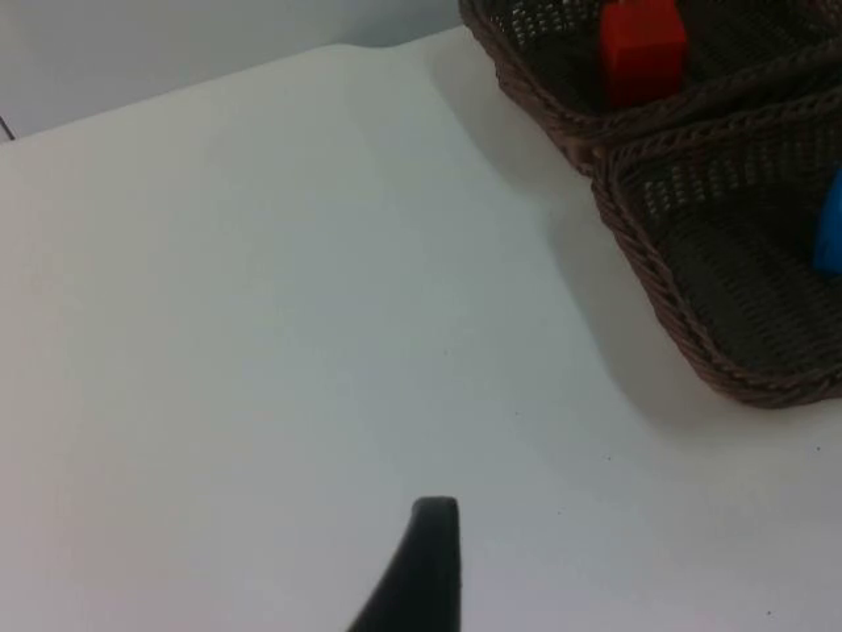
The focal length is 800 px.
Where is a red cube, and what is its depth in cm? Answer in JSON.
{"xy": [642, 46], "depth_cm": 54.1}
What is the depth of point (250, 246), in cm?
56.4
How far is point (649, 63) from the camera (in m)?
0.552
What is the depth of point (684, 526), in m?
0.422
